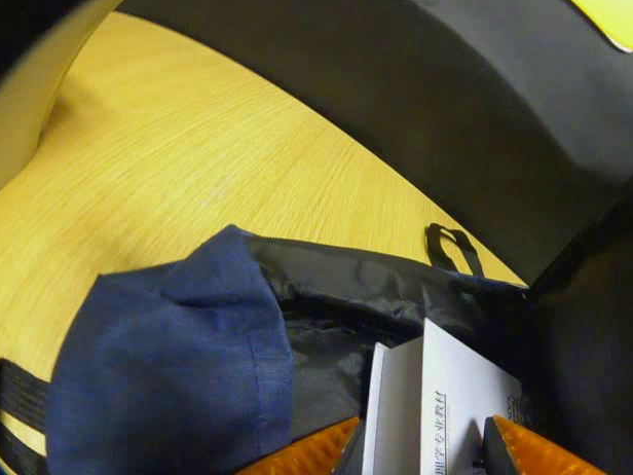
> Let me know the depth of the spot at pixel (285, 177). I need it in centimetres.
25.2 cm
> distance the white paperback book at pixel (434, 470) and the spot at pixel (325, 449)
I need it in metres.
0.046 m
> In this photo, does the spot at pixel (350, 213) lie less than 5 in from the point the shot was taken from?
no
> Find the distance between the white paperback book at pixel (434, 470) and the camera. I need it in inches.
3.7 in
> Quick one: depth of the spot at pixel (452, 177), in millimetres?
390 mm
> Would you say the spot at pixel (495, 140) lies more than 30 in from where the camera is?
no
